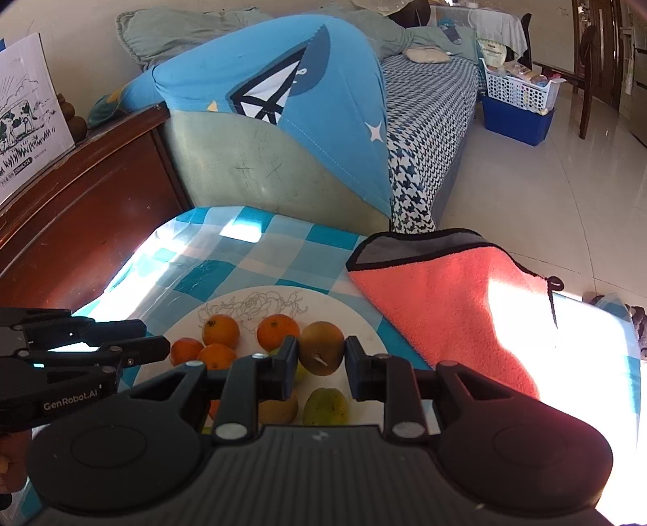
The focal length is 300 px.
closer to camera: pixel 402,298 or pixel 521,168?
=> Pixel 402,298
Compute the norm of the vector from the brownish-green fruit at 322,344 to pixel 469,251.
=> About 16.3 cm
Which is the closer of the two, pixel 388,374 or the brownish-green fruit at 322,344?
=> Pixel 388,374
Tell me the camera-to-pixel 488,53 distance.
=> About 100.5 cm
